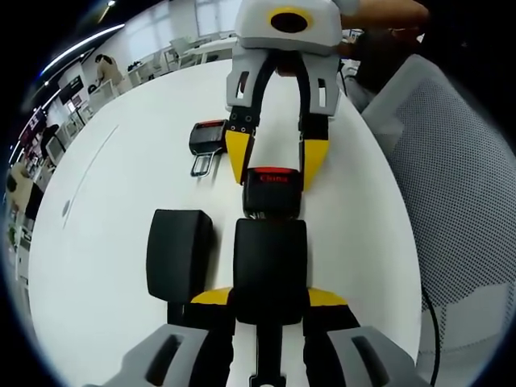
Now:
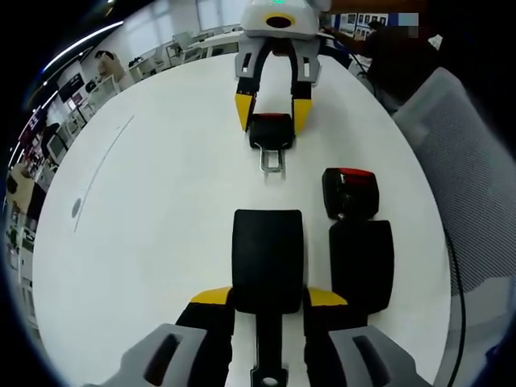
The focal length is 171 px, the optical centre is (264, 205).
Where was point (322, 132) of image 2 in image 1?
[270, 131]
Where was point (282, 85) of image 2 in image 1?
hidden
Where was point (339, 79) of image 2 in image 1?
hidden
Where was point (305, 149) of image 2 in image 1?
hidden
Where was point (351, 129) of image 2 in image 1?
hidden
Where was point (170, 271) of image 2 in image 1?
[121, 254]
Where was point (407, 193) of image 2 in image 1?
[363, 191]
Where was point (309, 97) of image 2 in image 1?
moved
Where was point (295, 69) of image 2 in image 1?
moved
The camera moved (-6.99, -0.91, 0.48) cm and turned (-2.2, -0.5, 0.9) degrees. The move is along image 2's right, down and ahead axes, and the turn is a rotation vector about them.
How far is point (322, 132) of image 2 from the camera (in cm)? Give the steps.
In image 1: (270, 131)
Lens distortion: too large to triangulate
Estimated depth ~ 20.4 cm
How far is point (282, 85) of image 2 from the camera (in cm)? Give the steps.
In image 1: hidden, so can't triangulate
Estimated depth ~ 27.2 cm
